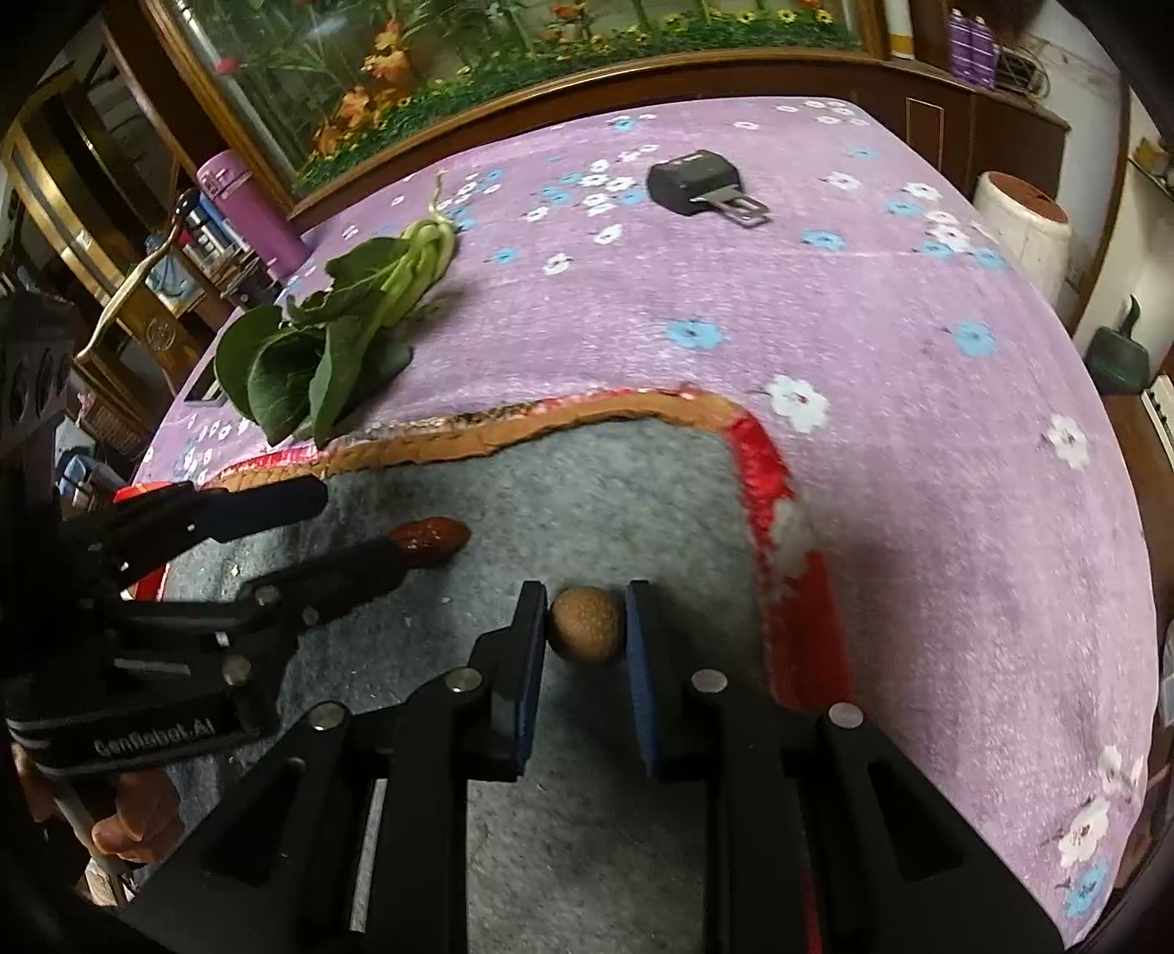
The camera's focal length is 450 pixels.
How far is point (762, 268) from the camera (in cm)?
18.9
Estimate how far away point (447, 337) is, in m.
0.235
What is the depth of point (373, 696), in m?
0.139
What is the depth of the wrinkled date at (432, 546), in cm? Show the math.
Physical size: about 1.7 cm
Edges: (426, 518), (437, 566)
Size in pixels = sqrt((437 - 426)^2 + (566 - 518)^2) = 49 px
Distance = focal length * physical size / size in pixels = 450 * 1.7 / 49 = 15.6 cm
